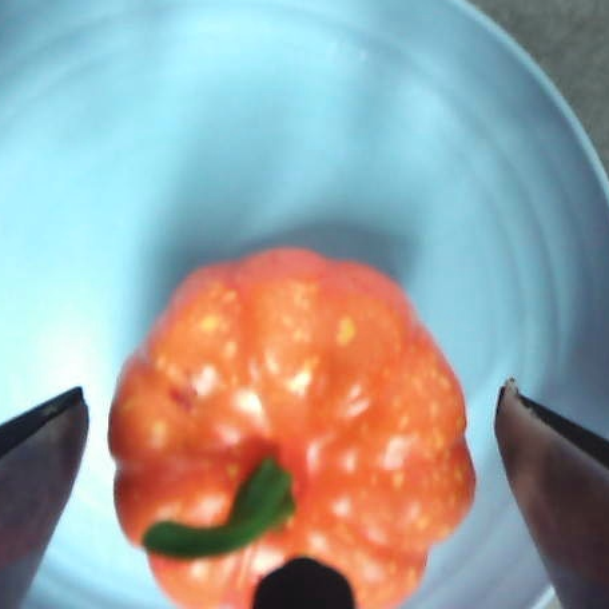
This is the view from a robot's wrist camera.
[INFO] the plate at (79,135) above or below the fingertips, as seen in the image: Above.
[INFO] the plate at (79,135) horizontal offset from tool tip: Left by 6 cm.
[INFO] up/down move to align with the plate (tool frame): Up by 5 cm.
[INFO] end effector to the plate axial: 5 cm.
